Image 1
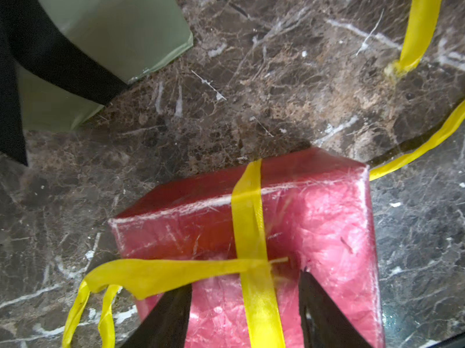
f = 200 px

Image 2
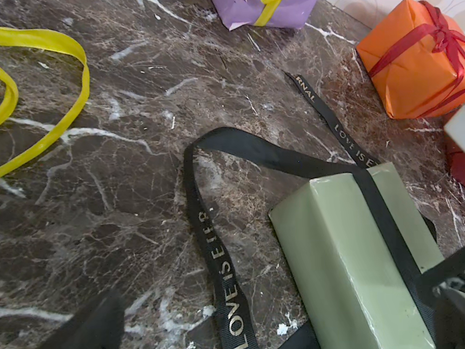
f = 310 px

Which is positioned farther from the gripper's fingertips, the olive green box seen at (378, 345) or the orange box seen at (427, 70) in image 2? The orange box
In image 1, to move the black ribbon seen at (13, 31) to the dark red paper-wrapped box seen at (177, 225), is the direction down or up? Down
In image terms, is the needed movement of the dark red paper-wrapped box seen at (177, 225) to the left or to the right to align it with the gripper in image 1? Right
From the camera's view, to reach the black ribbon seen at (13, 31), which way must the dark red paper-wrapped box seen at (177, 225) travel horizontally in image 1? Left
